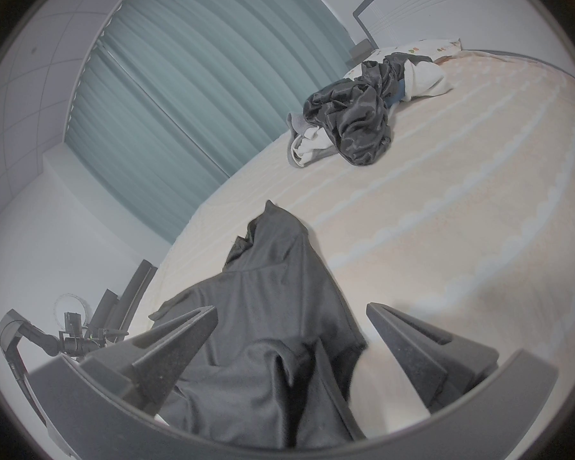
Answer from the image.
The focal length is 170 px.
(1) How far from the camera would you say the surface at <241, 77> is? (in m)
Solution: 1.04
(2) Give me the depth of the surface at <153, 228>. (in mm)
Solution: 2027
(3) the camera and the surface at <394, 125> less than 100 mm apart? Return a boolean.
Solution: False
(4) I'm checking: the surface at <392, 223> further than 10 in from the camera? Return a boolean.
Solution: False
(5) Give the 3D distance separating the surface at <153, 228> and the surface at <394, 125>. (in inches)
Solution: 111
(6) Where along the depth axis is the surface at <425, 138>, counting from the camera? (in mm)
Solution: 183
